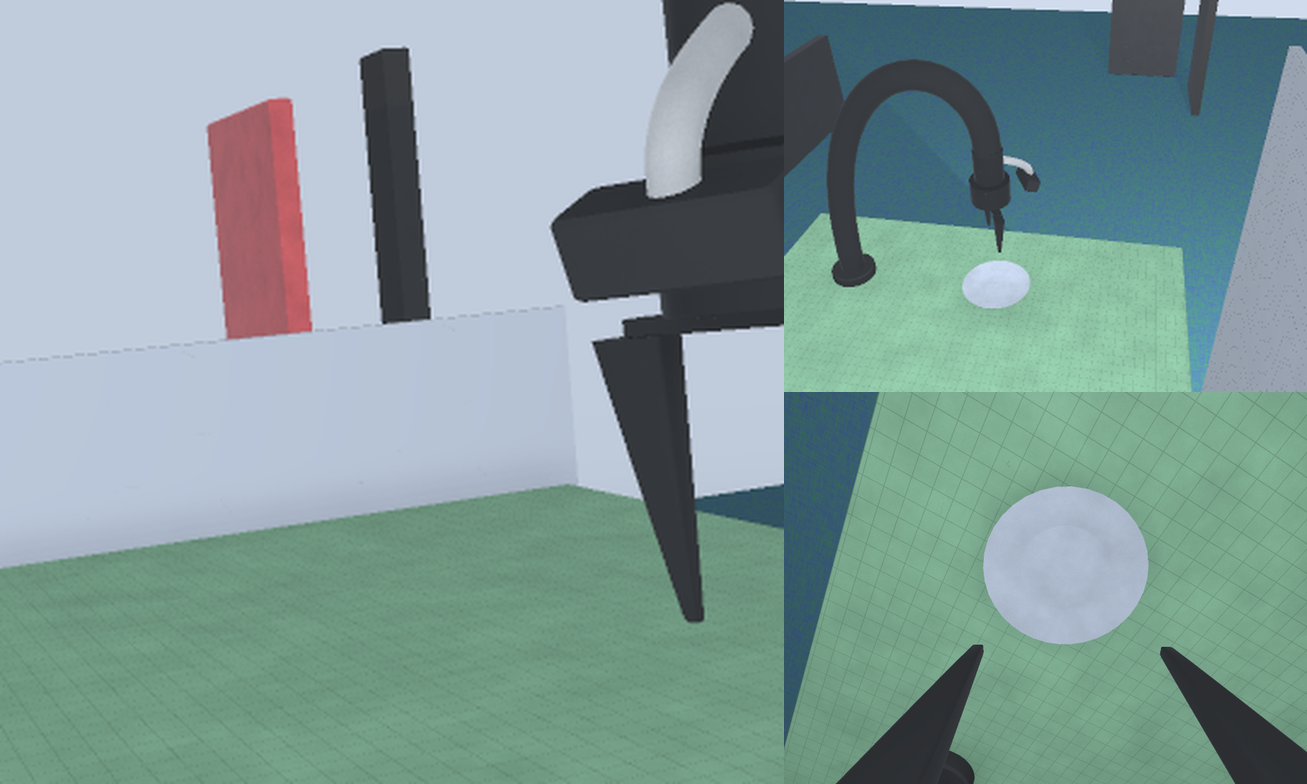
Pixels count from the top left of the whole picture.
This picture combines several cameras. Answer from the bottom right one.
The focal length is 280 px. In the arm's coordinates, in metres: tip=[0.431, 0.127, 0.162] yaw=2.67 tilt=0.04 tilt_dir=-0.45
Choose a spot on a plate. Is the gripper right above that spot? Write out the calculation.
Plate: at (1066, 565)
Where the gripper would land: (1066, 566)
Error right in the image ≈ 0.000 m
Error up in the image ≈ 0.001 m
Image right, in the arm's axes = (cos(yaw), sin(yaw)) = (cos(2.67), sin(2.67)) = (-0.891, 0.454)
Image up, in the arm's axes = (-sin(yaw), cos(yaw)) = (-0.454, -0.891)
Move = error right * image right + error up * image up = 0.000 * (-0.891, 0.454) + 0.001 * (-0.454, -0.891) = (0.000, -0.001) m
New position = tip + move = (0.431, 0.127) + (0.000, -0.001) = (0.431, 0.126) m
Length of the move = sqrt(0.000^2 + (-0.001)^2) = 0.001 m
Lined up (within 0.02 m)? 0.001 < 0.02, so yes
